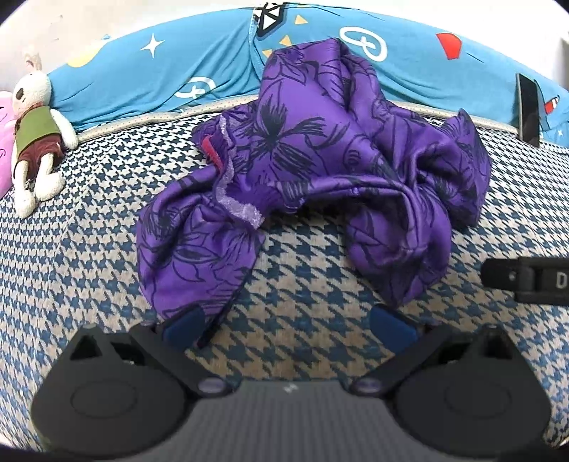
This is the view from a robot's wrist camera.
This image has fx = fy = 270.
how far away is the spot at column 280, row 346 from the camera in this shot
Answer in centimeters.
Looks like 17.4cm.
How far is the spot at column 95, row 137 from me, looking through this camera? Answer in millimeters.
About 368mm from the camera.
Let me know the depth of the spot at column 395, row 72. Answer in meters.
About 0.359m.
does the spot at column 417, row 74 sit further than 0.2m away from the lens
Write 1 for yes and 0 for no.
1
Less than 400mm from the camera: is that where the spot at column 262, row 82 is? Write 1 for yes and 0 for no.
1
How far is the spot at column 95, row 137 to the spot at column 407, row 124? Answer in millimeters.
I get 507mm.
